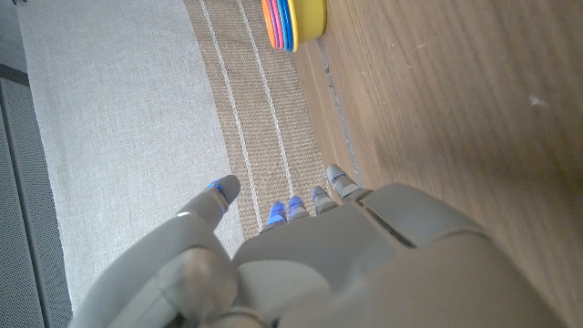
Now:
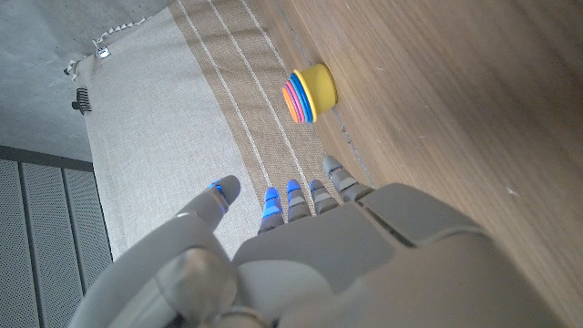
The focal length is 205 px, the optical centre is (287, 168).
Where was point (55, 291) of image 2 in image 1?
out of view
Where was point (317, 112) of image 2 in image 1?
[299, 40]
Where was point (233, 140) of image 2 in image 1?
[206, 77]
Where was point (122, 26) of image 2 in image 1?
out of view
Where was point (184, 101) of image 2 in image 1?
[151, 17]
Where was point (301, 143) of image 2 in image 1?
[282, 95]
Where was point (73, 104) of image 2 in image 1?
out of view
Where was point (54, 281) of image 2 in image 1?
out of view
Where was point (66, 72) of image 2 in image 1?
out of view
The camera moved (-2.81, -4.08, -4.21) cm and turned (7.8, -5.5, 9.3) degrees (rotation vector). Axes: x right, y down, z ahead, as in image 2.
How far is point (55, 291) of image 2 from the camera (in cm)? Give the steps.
Same point in image 1: out of view, so can't triangulate
Estimated depth ≈ 103.0 cm
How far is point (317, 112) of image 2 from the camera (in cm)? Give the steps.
Same point in image 1: (299, 40)
Lens distortion: small, but non-square pixels can throw off triangulation
Estimated depth ≈ 33.0 cm
